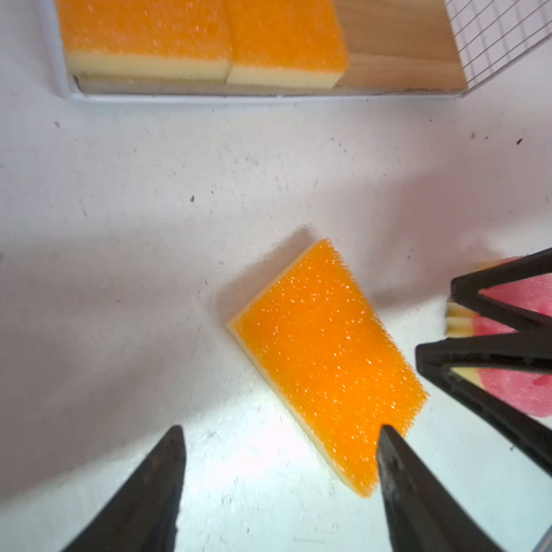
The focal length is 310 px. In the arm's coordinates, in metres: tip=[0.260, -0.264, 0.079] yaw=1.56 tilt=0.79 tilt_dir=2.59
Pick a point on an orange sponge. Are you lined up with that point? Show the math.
Orange sponge: at (325, 356)
Going straight down, the gripper lands at: (214, 403)
Error right in the image ≈ 0.054 m
Error up in the image ≈ 0.021 m
Image right, in the arm's axes = (cos(yaw), sin(yaw)) = (cos(1.56), sin(1.56)) = (0.011, 1.000)
Image up, in the arm's axes = (-sin(yaw), cos(yaw)) = (-1.000, 0.011)
Move = error right * image right + error up * image up = 0.054 * (0.011, 1.000) + 0.021 * (-1.000, 0.011) = (-0.020, 0.054) m
New position = tip + move = (0.260, -0.264) + (-0.020, 0.054) = (0.240, -0.210) m
Length of the move = sqrt((-0.020)^2 + 0.054^2) = 0.058 m
Lined up (within 0.02 m)? 0.058 >= 0.02, so no
